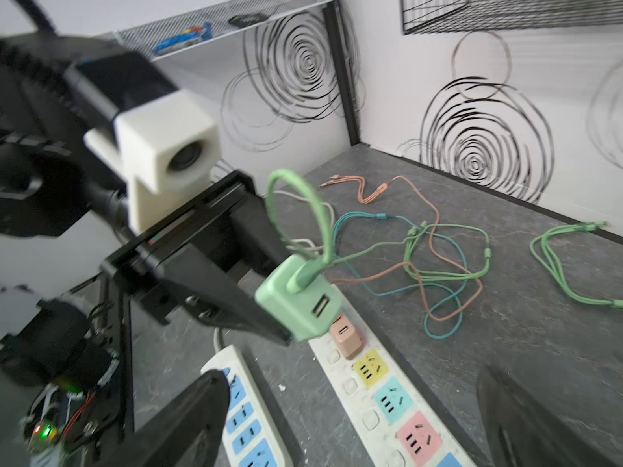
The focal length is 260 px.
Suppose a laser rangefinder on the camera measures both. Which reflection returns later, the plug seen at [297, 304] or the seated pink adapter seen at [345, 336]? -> The seated pink adapter
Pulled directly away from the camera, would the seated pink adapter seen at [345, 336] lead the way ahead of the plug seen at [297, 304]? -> Yes
